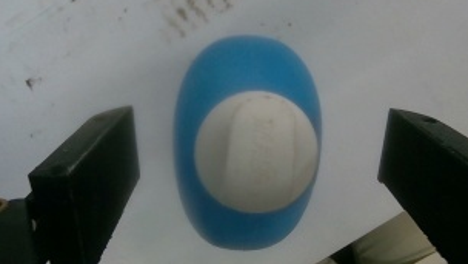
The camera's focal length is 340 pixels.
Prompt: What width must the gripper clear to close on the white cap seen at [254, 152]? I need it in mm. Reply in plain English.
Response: I'd say 32 millimetres.

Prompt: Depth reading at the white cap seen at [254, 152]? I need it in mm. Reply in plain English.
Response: It's roughly 80 millimetres from the lens.

